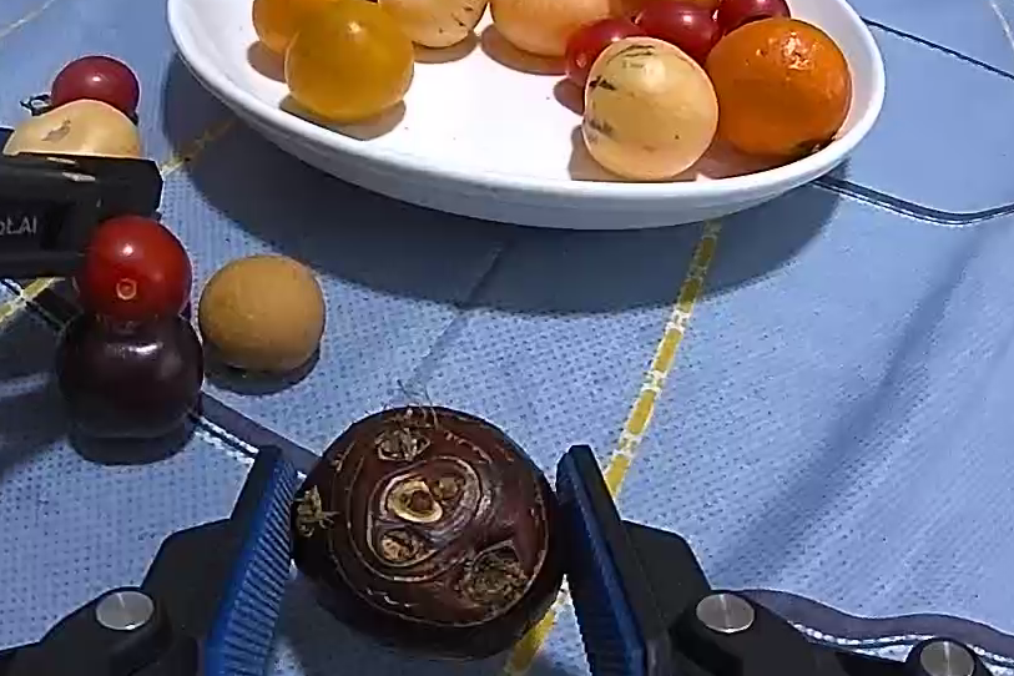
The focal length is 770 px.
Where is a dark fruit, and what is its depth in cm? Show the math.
Pixel: (427, 534)
Opposite edges: (314, 468), (554, 596)
Apparent span = √((554 - 314)² + (596 - 468)²) = 272 px
Actual span ≈ 4.0 cm
Distance from the camera = focal length · actual span / apparent span = 770 · 4.0 / 272 = 11.3 cm
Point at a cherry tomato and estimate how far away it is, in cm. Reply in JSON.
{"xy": [136, 275], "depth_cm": 14.9}
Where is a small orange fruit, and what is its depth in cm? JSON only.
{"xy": [781, 77], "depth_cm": 19.5}
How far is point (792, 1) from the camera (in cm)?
27.8
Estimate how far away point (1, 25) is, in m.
0.307
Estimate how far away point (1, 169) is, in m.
0.121
